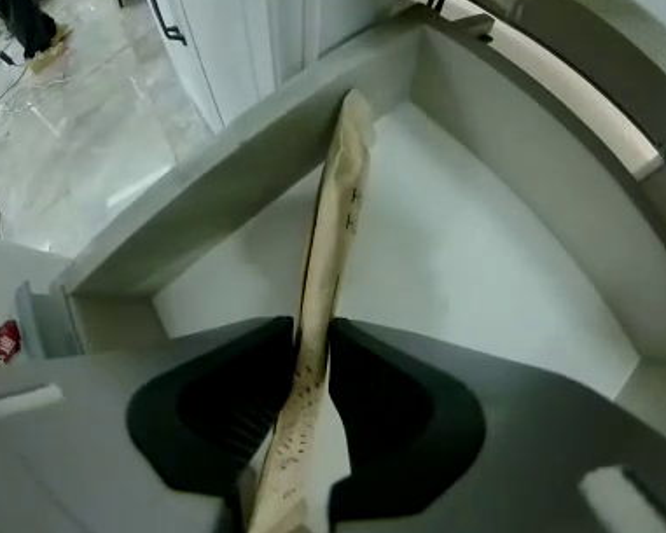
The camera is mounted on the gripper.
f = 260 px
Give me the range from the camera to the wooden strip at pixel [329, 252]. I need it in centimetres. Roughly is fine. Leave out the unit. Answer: 11
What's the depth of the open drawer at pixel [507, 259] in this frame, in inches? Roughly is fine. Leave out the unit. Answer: 6
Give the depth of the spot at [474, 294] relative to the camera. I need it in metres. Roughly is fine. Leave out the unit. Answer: 0.15
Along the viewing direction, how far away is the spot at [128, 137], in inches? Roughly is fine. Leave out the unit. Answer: 27
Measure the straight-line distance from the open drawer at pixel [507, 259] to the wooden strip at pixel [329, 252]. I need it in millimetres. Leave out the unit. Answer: 118
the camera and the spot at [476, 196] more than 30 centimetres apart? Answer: no
